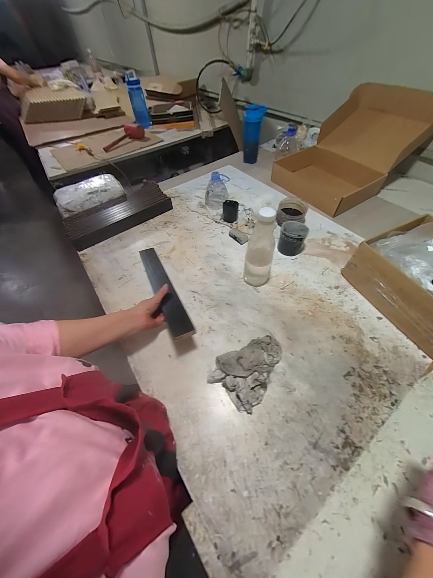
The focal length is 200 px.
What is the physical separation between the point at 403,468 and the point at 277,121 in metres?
1.803

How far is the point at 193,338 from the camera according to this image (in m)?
0.522

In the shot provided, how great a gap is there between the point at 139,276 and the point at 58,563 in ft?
1.922

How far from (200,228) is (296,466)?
735 millimetres

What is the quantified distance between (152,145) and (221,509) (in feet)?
6.310

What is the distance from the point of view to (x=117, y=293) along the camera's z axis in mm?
624

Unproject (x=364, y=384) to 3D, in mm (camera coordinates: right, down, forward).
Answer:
(324, 208, 448)

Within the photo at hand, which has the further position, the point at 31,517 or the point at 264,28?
the point at 264,28

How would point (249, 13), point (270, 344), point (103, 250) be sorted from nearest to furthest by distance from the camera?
point (270, 344) < point (103, 250) < point (249, 13)

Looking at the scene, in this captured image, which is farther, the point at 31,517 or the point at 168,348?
the point at 168,348

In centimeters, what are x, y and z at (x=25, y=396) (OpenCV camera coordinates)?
(-18.4, 10.3, 19.7)

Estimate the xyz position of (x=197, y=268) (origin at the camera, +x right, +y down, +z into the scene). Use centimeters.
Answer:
(-6.2, -6.8, 67.2)

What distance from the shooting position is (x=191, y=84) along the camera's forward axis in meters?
1.787

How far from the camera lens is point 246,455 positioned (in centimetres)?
38.2

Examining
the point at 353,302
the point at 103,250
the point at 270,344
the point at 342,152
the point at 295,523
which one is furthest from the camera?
the point at 342,152

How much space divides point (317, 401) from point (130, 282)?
1.947 feet

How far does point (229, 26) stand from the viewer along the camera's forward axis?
1.318 m

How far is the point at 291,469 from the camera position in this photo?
368mm

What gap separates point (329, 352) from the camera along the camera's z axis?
0.490 m

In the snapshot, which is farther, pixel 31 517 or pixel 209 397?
pixel 209 397

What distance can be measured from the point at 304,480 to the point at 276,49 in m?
1.808

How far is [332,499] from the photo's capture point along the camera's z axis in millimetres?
356

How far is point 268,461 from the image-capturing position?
376 millimetres
